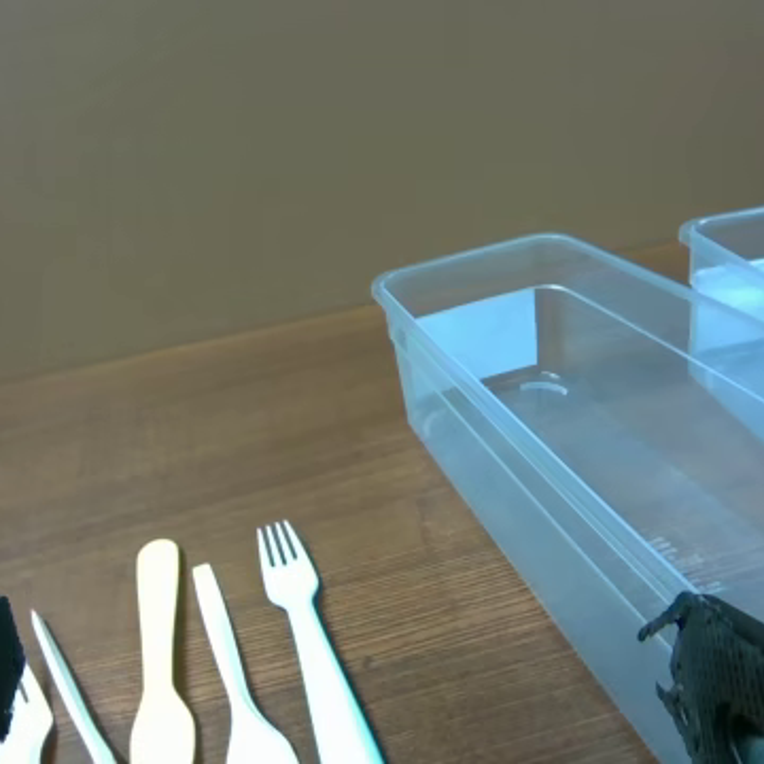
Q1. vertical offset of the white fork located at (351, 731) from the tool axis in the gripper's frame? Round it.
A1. down 17 cm

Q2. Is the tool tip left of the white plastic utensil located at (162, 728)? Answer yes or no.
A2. no

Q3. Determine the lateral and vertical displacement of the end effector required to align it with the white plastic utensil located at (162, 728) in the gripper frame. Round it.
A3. left 8 cm; down 18 cm

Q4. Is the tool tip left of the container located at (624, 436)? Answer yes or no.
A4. yes

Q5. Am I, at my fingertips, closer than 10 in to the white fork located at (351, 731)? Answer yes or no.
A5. yes

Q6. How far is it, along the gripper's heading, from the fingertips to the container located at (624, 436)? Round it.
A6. 28 cm

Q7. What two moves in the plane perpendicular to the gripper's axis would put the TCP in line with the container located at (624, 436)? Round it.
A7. right 16 cm; down 14 cm

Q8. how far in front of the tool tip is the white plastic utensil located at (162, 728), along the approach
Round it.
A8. 12 cm

